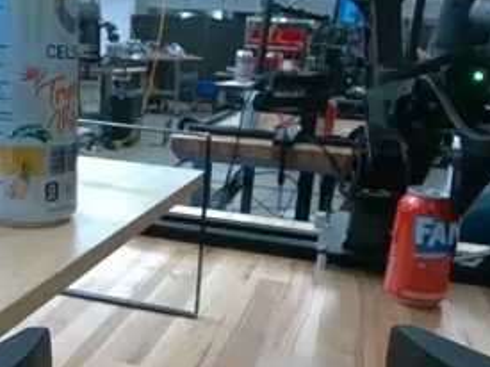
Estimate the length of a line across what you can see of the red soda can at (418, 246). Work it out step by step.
Actual size ≈ 6.6 cm
Edges: (392, 242), (455, 252)
Apparent size = √((455 - 392)² + (252 - 242)²) = 64 px
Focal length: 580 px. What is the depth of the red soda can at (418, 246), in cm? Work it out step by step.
Depth = focal length × actual size / apparent size = 580 × 6.6 / 64 = 59.8 cm
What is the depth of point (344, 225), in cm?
76.1
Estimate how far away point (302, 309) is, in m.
0.61
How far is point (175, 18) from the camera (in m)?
4.07
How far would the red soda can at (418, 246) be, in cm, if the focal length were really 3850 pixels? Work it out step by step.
Depth = focal length × actual size / apparent size = 3850 × 6.6 / 64 = 397.0 cm
